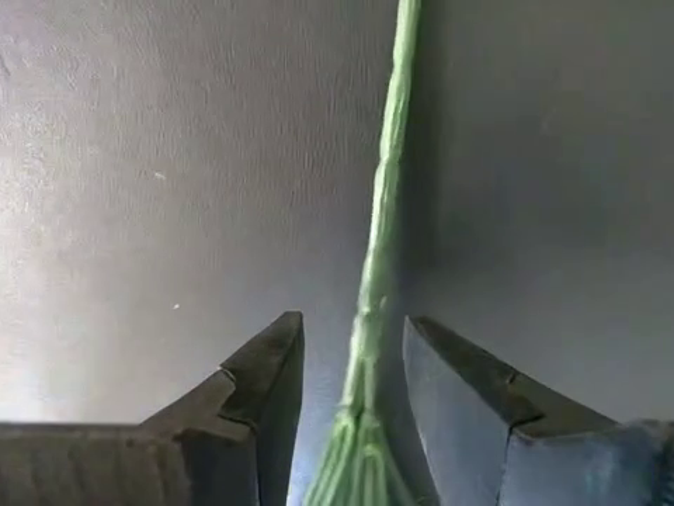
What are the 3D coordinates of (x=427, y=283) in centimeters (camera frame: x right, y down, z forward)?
(2.3, 0.8, 11.6)

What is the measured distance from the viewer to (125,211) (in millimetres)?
121

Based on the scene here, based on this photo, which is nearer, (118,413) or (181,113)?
(181,113)

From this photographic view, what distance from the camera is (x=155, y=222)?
0.396 ft

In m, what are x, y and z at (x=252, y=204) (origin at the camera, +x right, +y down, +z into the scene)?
(-0.022, -0.012, 0.115)

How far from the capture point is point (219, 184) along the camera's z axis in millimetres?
114

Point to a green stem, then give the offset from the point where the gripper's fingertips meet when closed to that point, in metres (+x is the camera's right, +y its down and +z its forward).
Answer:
(378, 253), offset (0.005, -0.020, 0.006)

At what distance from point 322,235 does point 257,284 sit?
2.3 centimetres

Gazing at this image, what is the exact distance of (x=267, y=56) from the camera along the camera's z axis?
10.1cm

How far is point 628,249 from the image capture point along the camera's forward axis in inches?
4.17

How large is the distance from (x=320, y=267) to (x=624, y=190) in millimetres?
71

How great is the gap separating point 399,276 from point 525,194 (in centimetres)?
3.5

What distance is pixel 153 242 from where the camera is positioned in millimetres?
123

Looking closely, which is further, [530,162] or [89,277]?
[89,277]

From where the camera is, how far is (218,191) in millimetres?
115

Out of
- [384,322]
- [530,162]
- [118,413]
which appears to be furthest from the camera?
[118,413]

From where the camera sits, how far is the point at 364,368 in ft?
0.42
